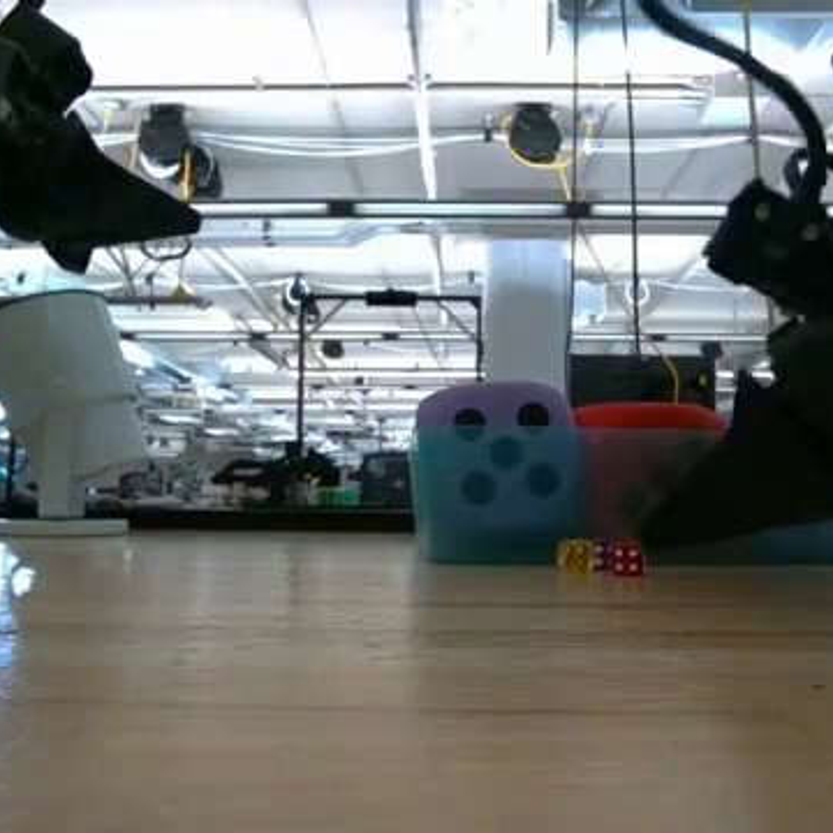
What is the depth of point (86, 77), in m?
0.440
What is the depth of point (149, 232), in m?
0.425
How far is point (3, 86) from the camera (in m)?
0.325
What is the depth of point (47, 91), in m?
0.416
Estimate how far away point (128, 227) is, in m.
0.410
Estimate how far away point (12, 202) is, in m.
0.417
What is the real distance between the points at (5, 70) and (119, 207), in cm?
8.9
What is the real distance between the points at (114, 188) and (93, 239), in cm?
3.5
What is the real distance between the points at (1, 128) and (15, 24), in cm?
9.1
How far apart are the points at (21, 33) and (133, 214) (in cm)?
10.5
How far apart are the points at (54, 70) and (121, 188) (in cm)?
7.6
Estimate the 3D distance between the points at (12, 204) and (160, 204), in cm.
8.4
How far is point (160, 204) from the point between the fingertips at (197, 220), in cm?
2.1
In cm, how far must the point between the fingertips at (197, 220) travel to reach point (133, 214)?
3.5
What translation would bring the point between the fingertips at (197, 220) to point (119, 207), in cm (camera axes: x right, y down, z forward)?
-3.5, -0.2, -2.2
